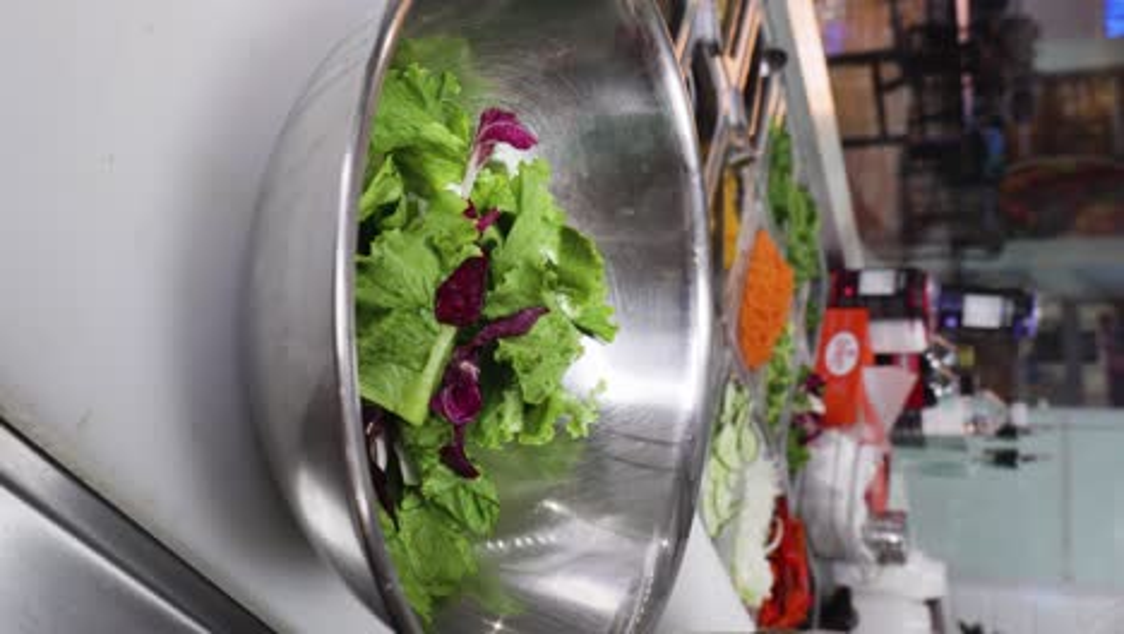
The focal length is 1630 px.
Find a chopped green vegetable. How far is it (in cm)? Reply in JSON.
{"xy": [457, 337], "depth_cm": 78.6}
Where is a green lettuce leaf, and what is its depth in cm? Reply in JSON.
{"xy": [423, 128], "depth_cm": 77.8}
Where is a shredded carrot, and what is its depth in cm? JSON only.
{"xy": [764, 301], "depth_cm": 169.0}
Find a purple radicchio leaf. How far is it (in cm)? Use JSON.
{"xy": [469, 385], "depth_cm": 77.6}
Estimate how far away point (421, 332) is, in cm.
75.4
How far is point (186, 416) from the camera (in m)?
0.74
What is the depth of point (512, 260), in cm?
81.7
